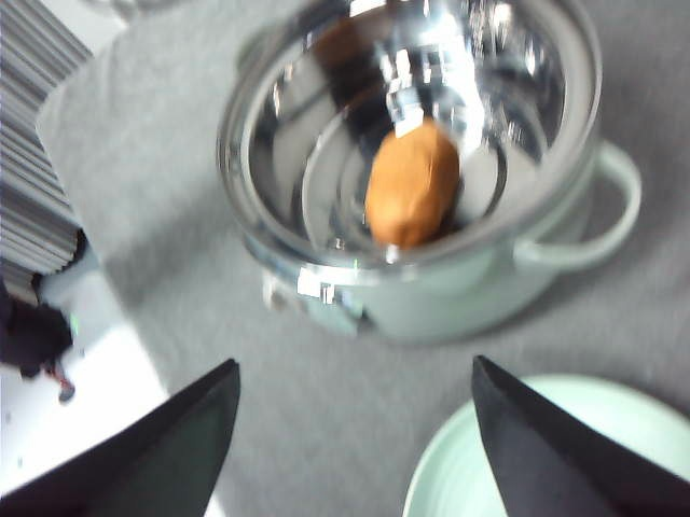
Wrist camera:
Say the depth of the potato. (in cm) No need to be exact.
Approximately 31 cm
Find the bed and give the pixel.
No bed in view, so I can't say.
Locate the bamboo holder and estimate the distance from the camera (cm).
I can't see the bamboo holder here.
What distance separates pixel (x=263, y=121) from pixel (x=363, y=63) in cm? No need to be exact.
Approximately 10 cm
